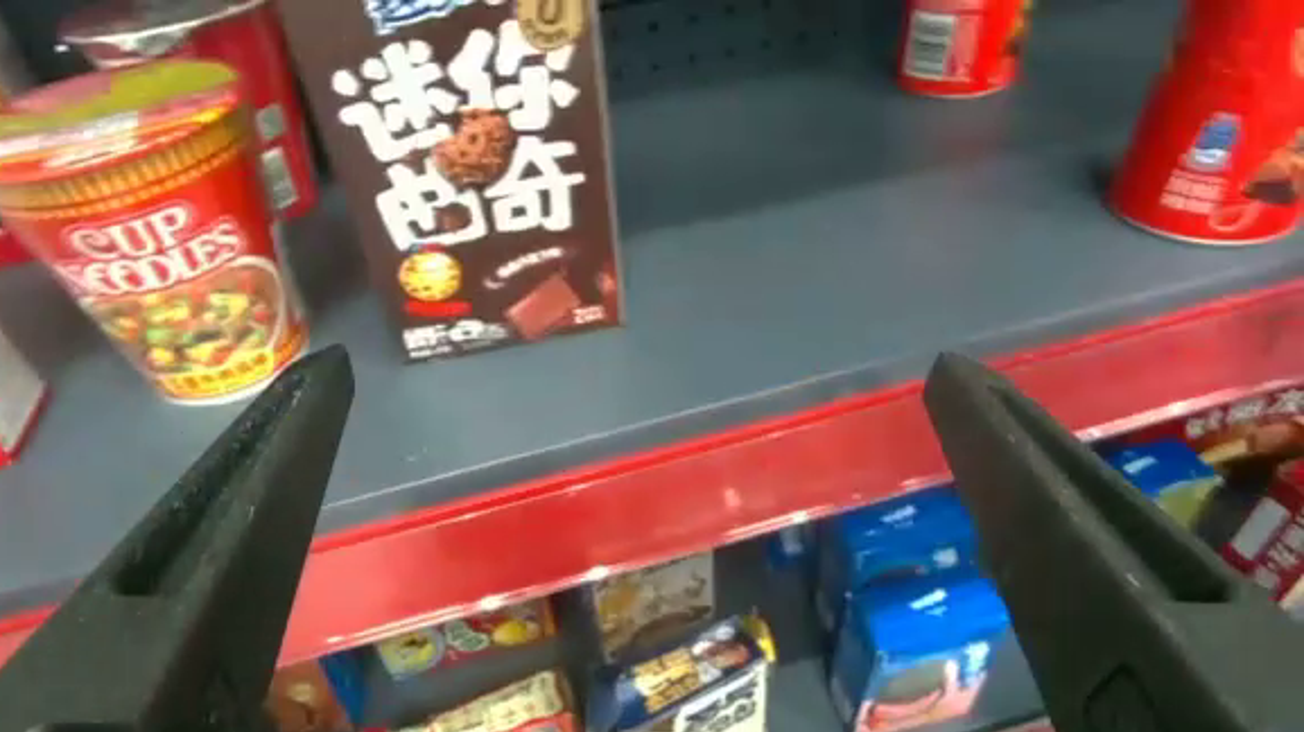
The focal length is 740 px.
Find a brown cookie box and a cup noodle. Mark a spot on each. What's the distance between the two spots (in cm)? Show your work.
Brown cookie box: pixel (475, 172), depth ≈ 23.5 cm
Cup noodle: pixel (141, 227), depth ≈ 22.3 cm
Gap across the image ≈ 10.3 cm
Depth gap = 23.5 − 22.3 = 1.2 cm
Total distance = √(gap across the image² + depth gap²) = √(10.3² + 1.2²) = 10.4 cm
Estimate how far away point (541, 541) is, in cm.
24.0
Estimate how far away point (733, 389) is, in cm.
25.3
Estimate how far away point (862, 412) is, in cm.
24.7
